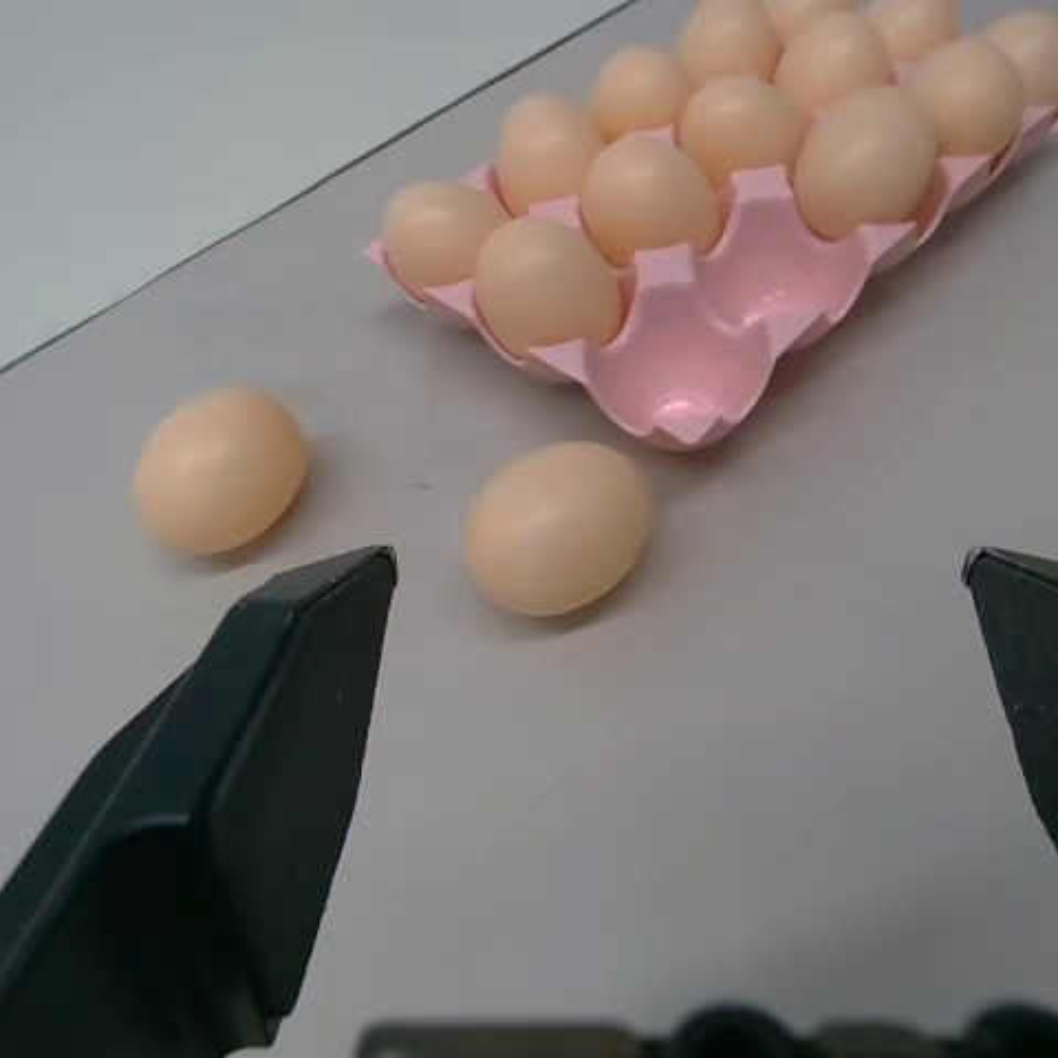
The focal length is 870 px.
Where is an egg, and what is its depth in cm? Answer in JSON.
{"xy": [558, 530], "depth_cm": 19.3}
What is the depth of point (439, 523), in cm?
23.5
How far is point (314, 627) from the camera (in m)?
0.07
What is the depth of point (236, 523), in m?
0.22
